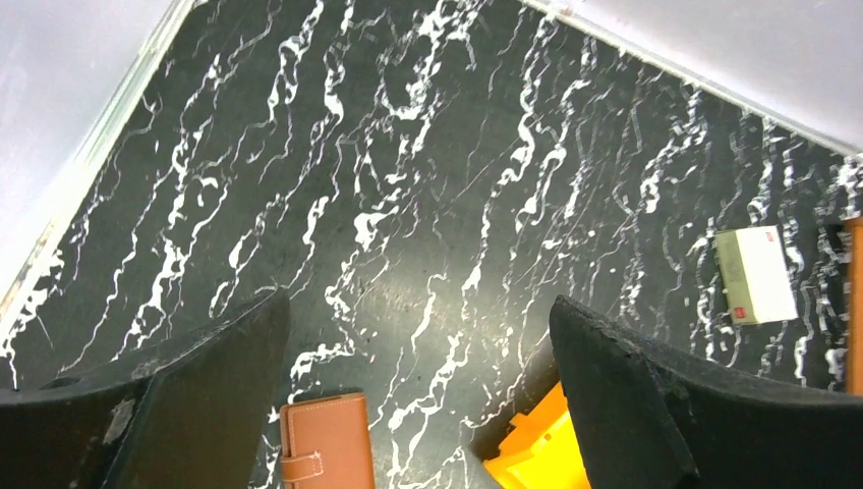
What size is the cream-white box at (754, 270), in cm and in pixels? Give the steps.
Actual size: about 11.0 cm
Opposite edges: (746, 228), (764, 322)
Apparent size = sqrt((764 - 746)^2 + (322 - 228)^2) = 96 px
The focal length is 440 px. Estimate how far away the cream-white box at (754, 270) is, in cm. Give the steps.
Depth = focal length * actual size / apparent size = 440 * 11.0 / 96 = 50.4 cm
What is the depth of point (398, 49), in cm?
50.2
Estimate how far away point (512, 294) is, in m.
0.478
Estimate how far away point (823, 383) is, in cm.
53.8
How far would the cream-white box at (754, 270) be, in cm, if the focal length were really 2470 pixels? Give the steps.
Depth = focal length * actual size / apparent size = 2470 * 11.0 / 96 = 283.0 cm
